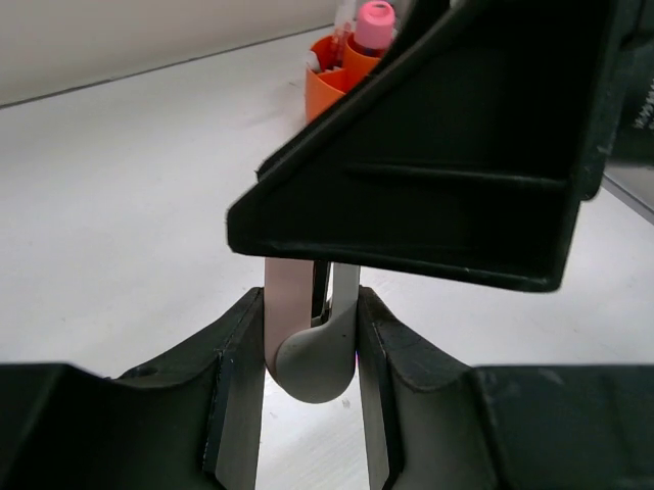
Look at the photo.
Prompt: Estimate how far from the lens pixel (403, 467) is. Reply in plain English.
Response: The depth of pixel (403, 467) is 2.6 inches.

Prompt: depth of pixel (285, 131)
Reply in plain English.
Response: The picture puts pixel (285, 131) at a depth of 21.1 inches.

Prompt: Quick one: depth of pixel (246, 61)? Reply in plain English.
Response: From the lens, pixel (246, 61) is about 24.5 inches away.

Prompt: the depth at pixel (223, 49)? Reply in plain English.
Response: From where the picture was taken, pixel (223, 49) is about 25.6 inches away.

Prompt: So how far away from us is pixel (109, 275) in this picture? Reply in plain English.
Response: From where the picture was taken, pixel (109, 275) is about 15.3 inches away.

